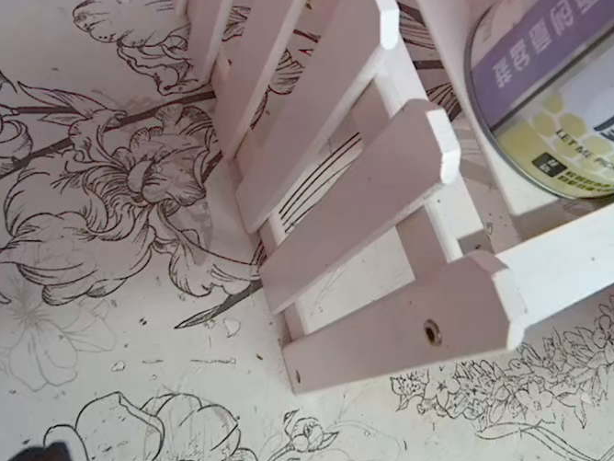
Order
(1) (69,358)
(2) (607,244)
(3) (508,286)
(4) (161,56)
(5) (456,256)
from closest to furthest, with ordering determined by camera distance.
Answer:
(3) (508,286) < (5) (456,256) < (2) (607,244) < (1) (69,358) < (4) (161,56)

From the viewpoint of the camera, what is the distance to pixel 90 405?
268 millimetres

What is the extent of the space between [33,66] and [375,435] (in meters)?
0.223

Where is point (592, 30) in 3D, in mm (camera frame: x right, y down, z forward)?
(71, -47, 143)

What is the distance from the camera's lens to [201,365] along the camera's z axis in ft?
0.926

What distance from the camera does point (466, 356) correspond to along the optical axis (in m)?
0.153

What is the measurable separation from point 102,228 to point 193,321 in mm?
55

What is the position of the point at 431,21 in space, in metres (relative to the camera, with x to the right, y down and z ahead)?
(0.042, -0.066, 0.199)

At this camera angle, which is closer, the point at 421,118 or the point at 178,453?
the point at 421,118

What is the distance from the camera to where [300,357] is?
0.271 metres

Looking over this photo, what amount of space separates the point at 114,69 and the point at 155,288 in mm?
102

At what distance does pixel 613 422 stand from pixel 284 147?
9.17 inches

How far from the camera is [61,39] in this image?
0.983 ft

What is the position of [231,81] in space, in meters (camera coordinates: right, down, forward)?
(-0.032, -0.062, 0.267)

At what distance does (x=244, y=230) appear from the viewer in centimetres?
30.1

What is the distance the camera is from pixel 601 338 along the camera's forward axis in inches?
13.34

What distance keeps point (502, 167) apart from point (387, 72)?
0.052m

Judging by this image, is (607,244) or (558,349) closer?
(607,244)

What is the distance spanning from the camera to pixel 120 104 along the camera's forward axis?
299 mm

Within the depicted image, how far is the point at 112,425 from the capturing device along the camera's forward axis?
0.268 metres

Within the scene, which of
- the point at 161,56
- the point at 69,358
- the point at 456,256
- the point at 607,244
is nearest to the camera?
the point at 456,256
